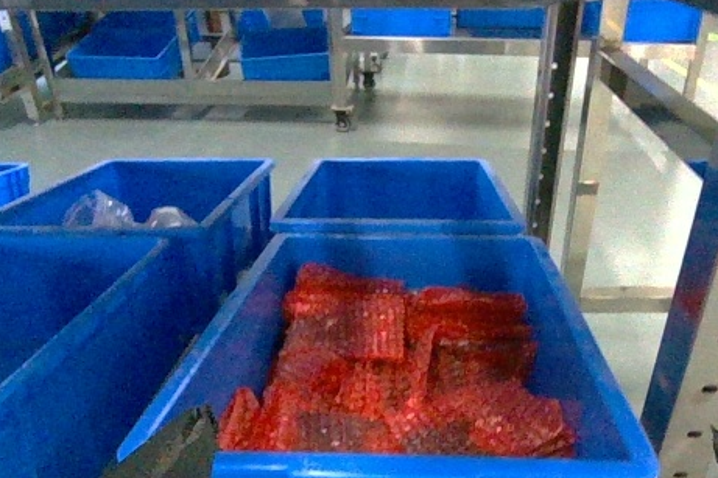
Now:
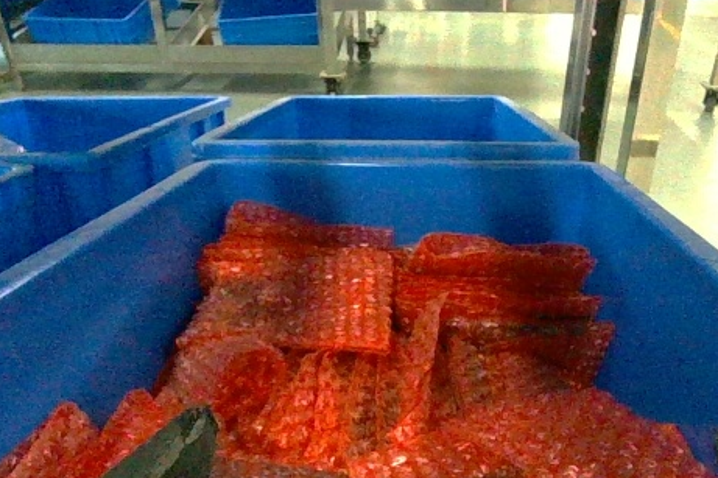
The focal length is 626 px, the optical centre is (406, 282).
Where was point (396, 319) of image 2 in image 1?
[407, 341]
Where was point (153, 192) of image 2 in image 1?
[260, 262]
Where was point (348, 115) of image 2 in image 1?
[365, 174]
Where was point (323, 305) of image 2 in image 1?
[363, 333]
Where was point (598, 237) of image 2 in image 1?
[532, 288]
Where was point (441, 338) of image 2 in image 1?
[434, 352]
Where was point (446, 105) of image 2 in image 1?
[440, 167]
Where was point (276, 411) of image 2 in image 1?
[346, 392]
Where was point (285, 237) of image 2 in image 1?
[336, 287]
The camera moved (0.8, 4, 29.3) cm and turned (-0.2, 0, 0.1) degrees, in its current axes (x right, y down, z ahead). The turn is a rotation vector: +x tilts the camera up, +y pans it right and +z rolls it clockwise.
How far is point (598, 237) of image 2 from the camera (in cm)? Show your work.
Same point in image 1: (532, 288)
Lens distortion: small
With the camera's turn undone = (532, 288) rotated by (0.2, 0, -0.1) degrees = (532, 286)
Shift in x = 532 - 598 = -66 px
Pixels from centre = 532 - 406 = 126 px
Depth = (focal length × move right - pixels from centre × move ahead) / shift = (626 × 0.8 - 126 × 29.3) / (-66) = (500.8 - 3691.8) / (-66) = -3191 / (-66) = 48.3 cm
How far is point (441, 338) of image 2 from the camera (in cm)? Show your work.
Same point in image 1: (434, 352)
Lens distortion: small
With the camera's turn undone = (434, 352) rotated by (0.2, 0, -0.1) degrees = (434, 350)
Shift in y = 350 - 338 = 12 px
Pixels from centre = 350 - 282 = 68 px
Depth = (focal length × move down - pixels from centre × move ahead) / shift = (626 × 4 - 68 × 29.3) / 12 = (2504 - 1992.4) / 12 = 511.6 / 12 = 42.6 cm
